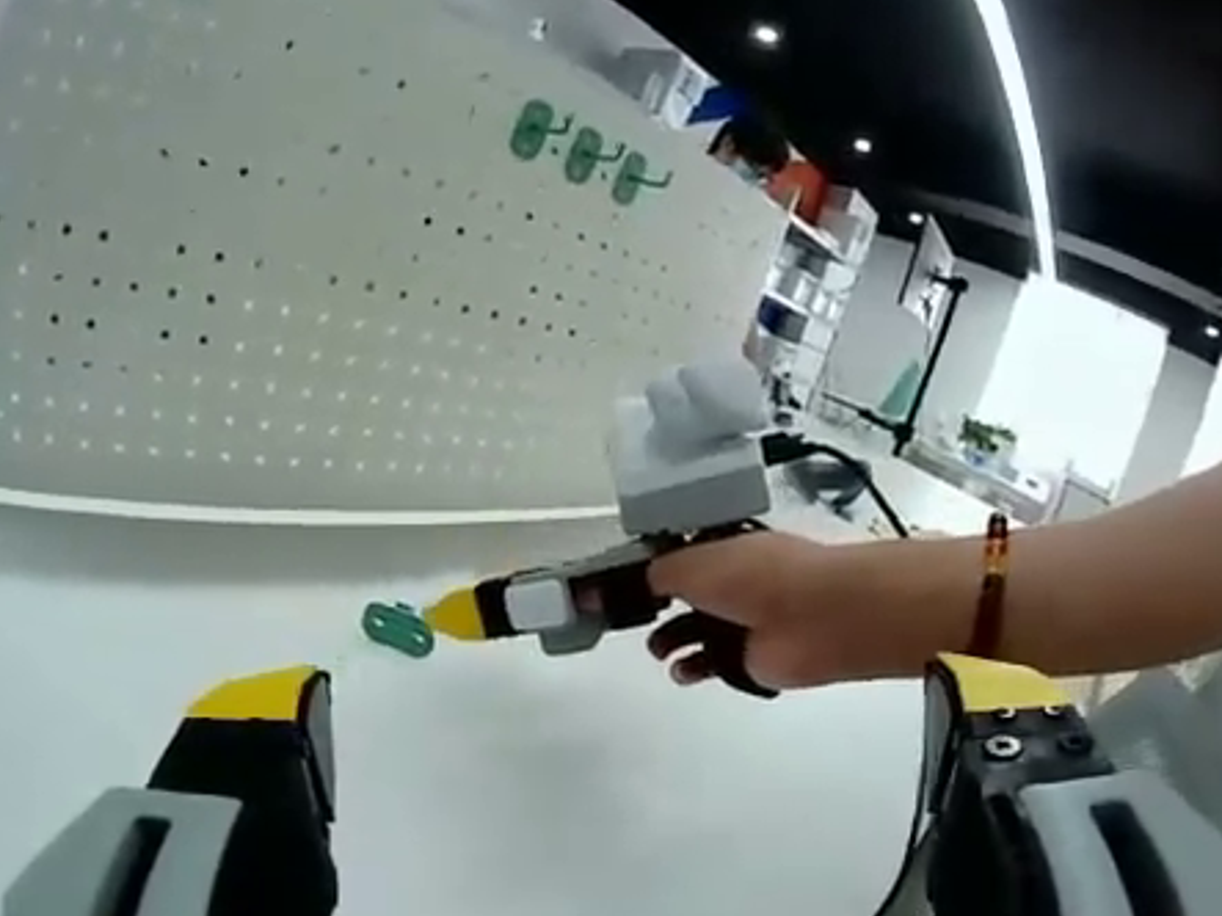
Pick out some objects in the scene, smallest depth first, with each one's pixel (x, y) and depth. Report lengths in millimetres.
1. beaded bracelet: [988, 624]; 175 mm
2. green pegboard hook: [398, 627]; 299 mm
3. green pegboard hook: [531, 133]; 379 mm
4. green pegboard hook: [586, 150]; 415 mm
5. green pegboard hook: [630, 177]; 453 mm
6. green potted plant: [983, 442]; 3399 mm

